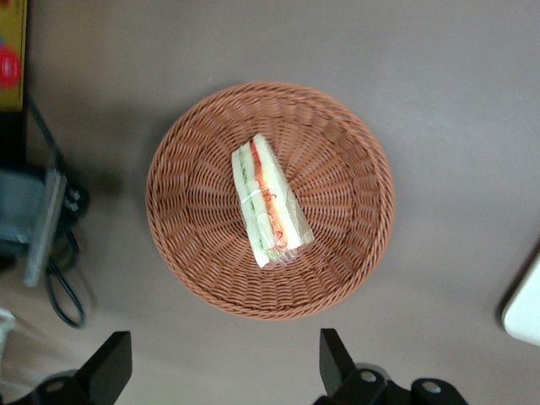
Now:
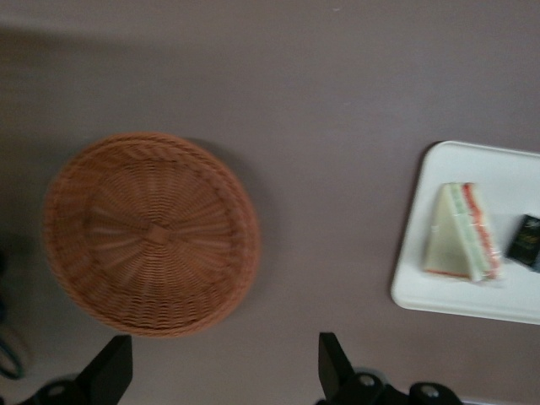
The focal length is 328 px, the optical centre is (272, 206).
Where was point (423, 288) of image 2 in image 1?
[538, 317]
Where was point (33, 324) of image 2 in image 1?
[103, 274]
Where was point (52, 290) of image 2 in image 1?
[132, 242]
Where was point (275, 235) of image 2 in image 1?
[392, 230]
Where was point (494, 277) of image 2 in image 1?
out of view
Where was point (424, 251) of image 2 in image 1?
out of view
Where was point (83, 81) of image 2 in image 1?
[223, 11]
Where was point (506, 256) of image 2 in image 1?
out of view
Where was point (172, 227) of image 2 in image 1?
hidden
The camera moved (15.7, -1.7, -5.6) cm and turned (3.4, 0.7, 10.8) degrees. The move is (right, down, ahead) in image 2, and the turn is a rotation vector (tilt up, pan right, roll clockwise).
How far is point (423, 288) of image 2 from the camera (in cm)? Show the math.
Match in image 1: (538, 317)
Lens distortion: small
Without the rotation = (538, 317) rotated by (-3.4, -0.7, -10.8) degrees = (554, 285)
Shift in x = 554 − 423 = 131 px
Pixels from centre = 554 − 272 = 282 px
Depth = (focal length × move right − pixels from centre × move ahead) / shift = (328 × 15.7 − 282 × (-5.6)) / 131 = (5149.6 − (-1579.2)) / 131 = 6728.8 / 131 = 51.4 cm
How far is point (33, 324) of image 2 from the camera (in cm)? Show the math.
Match in image 1: (103, 274)
Lens distortion: small
Without the rotation = (103, 274) rotated by (-3.4, -0.7, -10.8) degrees = (113, 327)
Shift in x = 113 − 33 = 80 px
Pixels from centre = 113 − 272 = -159 px
Depth = (focal length × move right − pixels from centre × move ahead) / shift = (328 × 15.7 − (-159) × (-5.6)) / 80 = (5149.6 − 890.4) / 80 = 4259.2 / 80 = 53.2 cm
